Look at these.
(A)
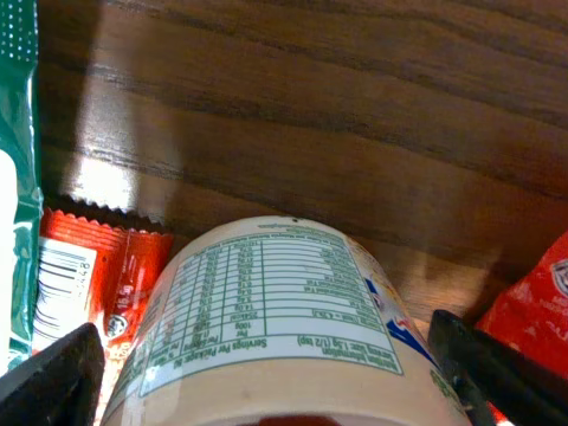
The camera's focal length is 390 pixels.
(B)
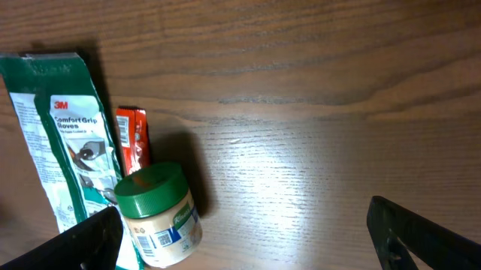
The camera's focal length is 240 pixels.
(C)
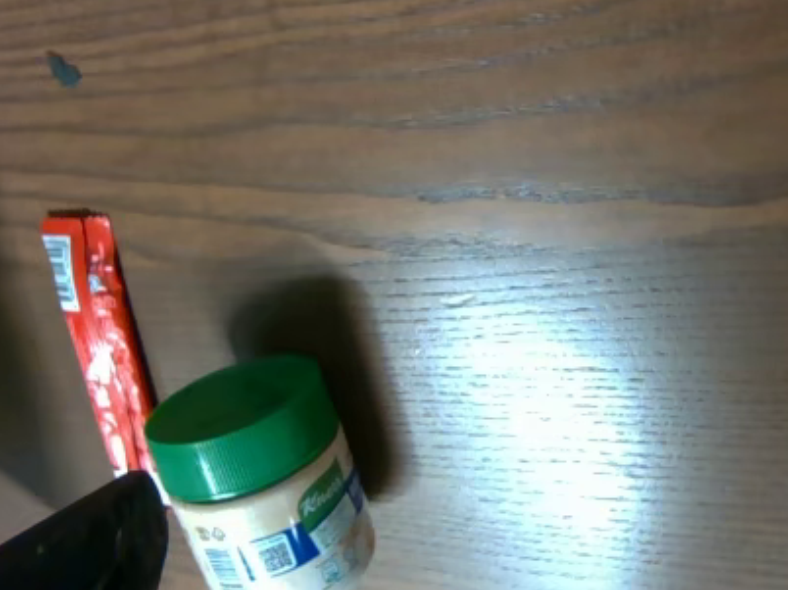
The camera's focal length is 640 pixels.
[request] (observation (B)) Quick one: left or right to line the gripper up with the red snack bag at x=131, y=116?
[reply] left
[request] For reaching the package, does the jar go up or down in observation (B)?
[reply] up
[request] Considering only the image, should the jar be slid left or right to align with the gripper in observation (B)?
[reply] right
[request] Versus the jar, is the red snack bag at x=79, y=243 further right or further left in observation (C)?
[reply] left
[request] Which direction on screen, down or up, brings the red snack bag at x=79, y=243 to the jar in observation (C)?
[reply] down
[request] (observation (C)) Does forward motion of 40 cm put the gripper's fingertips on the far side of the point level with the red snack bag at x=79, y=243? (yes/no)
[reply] yes
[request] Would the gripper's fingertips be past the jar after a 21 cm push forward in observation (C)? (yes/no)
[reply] yes
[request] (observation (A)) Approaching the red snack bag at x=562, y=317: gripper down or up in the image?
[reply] up
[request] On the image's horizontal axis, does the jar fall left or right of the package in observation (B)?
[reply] right
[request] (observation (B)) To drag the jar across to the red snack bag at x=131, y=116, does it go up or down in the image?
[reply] up
